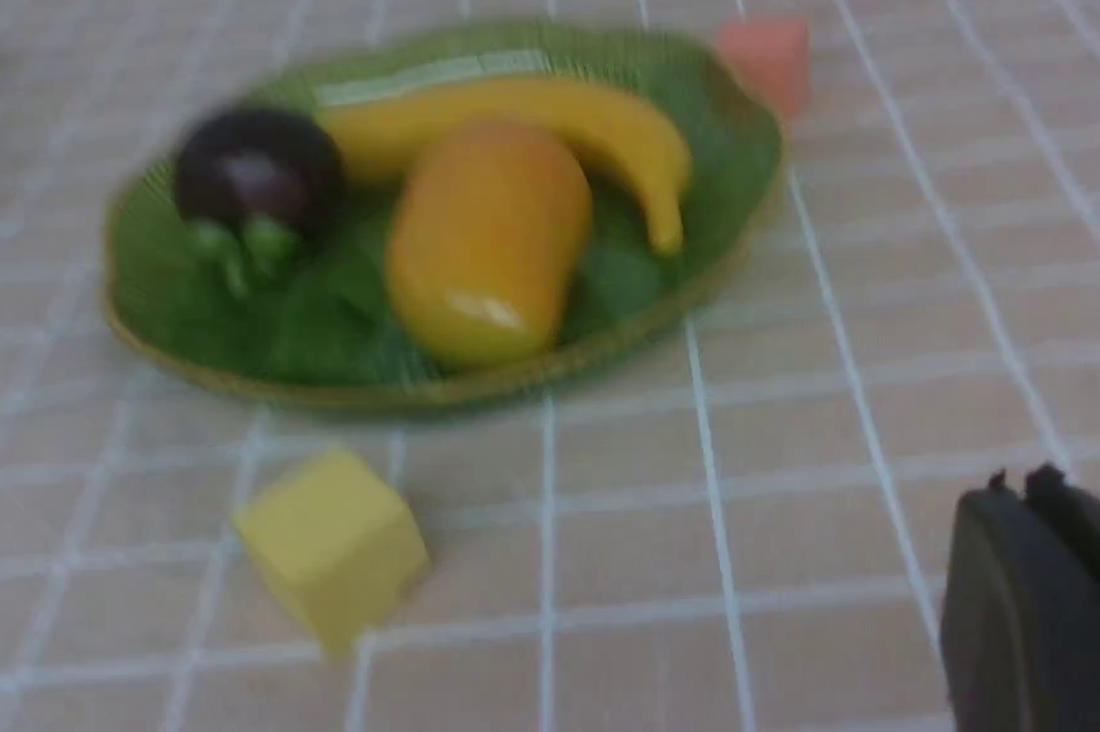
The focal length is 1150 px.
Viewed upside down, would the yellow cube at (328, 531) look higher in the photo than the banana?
yes
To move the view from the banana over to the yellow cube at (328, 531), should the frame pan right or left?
left
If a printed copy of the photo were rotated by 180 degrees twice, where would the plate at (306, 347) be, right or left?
left
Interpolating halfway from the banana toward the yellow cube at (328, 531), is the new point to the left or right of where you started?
left
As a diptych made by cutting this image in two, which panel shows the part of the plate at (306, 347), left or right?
left
